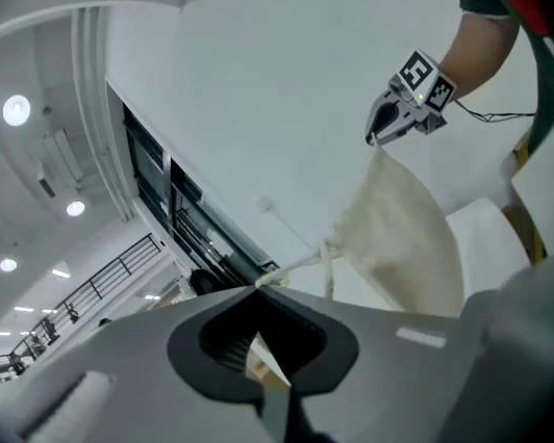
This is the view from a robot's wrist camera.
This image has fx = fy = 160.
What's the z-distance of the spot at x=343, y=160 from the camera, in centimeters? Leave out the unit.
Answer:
63.9
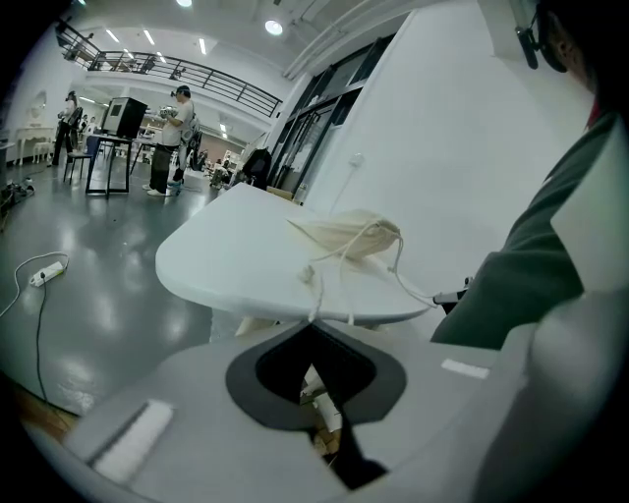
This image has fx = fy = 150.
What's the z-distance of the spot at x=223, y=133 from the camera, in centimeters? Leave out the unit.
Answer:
548.4
